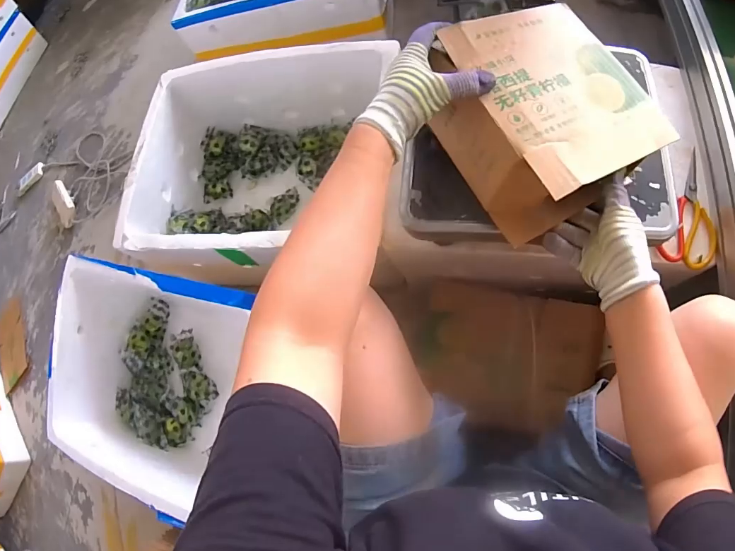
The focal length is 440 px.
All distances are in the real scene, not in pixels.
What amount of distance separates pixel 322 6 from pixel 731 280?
91.1 centimetres

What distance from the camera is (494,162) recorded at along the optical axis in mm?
397

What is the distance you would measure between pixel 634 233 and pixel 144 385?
962mm

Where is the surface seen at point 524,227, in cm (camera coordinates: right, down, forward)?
(15.7, -4.8, 41.4)

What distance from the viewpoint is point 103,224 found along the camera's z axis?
109.7 cm

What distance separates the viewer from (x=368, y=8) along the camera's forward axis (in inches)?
31.91

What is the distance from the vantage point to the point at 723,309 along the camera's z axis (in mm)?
330

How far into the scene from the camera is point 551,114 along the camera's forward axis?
1.189ft

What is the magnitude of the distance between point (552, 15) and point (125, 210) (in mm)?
728

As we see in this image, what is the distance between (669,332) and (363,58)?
2.216 ft

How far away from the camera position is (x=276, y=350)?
0.962 feet

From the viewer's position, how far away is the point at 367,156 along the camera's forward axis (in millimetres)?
362

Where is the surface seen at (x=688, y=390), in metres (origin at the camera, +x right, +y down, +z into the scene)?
(0.267, 0.104, 0.287)

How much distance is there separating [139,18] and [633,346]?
1.86m

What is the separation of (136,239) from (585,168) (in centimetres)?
66.3

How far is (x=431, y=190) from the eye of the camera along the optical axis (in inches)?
19.59

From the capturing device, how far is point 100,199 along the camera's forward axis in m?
1.11

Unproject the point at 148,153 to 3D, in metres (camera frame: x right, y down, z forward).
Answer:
(-0.437, -0.221, 0.741)
